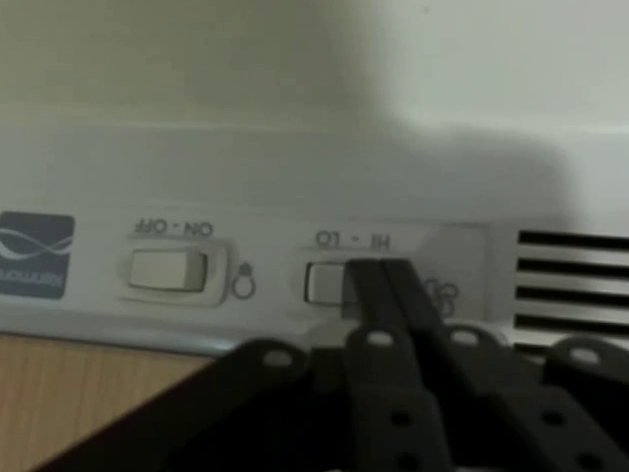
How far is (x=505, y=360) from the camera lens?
12.5 centimetres

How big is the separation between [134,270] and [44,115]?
5.2 centimetres

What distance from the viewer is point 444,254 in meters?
0.179

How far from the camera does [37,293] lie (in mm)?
190

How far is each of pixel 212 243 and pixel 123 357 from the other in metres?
0.036

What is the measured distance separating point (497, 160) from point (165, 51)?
8.4 cm

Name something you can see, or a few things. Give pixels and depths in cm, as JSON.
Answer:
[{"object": "sloping white metal range hood", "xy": [80, 17], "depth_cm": 16.8}]

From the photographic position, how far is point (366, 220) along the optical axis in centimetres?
18.3

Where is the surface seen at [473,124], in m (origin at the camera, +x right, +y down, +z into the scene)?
(0.038, -0.027, 0.181)

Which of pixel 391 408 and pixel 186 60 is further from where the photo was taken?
pixel 186 60

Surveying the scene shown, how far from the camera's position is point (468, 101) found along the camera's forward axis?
0.176 metres

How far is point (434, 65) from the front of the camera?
0.551 ft

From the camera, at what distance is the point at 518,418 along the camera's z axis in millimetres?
100

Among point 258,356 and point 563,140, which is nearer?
point 258,356

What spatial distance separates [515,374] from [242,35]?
9.6 cm

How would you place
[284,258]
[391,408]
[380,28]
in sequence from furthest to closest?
[284,258]
[380,28]
[391,408]

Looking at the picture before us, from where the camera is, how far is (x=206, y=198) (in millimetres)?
189

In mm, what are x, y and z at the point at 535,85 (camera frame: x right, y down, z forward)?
(49, -34, 170)
